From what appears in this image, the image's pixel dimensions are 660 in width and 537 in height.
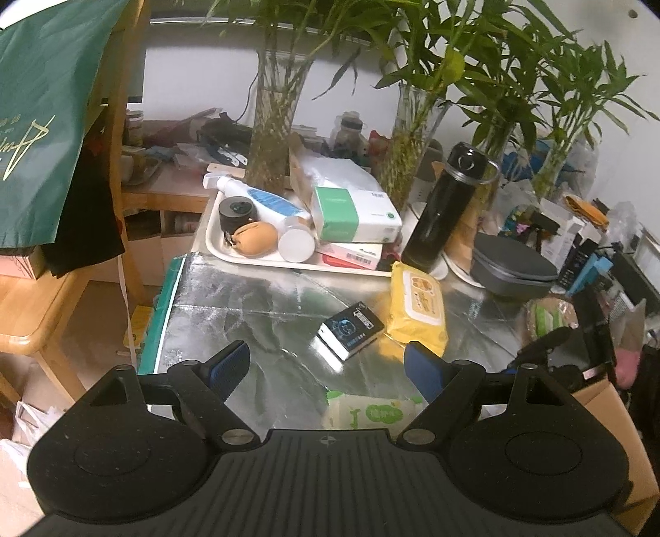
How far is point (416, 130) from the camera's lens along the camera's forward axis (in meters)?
0.493

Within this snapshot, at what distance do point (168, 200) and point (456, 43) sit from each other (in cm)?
72.1

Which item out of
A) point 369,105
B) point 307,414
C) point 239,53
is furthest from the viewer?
point 369,105

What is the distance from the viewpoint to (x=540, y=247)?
63.5 centimetres

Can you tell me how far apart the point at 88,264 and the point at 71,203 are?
11.0cm

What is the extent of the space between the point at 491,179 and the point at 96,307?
1089mm

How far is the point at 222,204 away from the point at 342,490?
47.5 cm

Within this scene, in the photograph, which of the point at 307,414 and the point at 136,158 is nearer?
the point at 307,414

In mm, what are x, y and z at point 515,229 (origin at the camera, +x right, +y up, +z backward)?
(471, 116, -659)

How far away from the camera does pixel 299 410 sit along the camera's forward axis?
29.8cm

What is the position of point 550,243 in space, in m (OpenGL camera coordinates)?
(0.561, 0.080, -0.619)

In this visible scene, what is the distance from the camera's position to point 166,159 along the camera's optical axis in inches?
30.79

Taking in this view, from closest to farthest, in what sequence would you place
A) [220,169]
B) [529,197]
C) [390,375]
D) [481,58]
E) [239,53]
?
[390,375], [481,58], [220,169], [529,197], [239,53]

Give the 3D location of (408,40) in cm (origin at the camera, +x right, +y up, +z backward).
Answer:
(14.8, 42.4, -41.9)

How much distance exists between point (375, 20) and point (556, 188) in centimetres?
81.7

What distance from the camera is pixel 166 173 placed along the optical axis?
73.6 centimetres

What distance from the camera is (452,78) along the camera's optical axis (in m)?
0.335

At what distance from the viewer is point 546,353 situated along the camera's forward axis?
0.310 meters

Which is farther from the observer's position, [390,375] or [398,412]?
[390,375]

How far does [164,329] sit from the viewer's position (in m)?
0.326

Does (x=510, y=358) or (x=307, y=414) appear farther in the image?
(x=510, y=358)

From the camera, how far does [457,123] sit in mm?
973

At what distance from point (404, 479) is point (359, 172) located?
1.950 ft
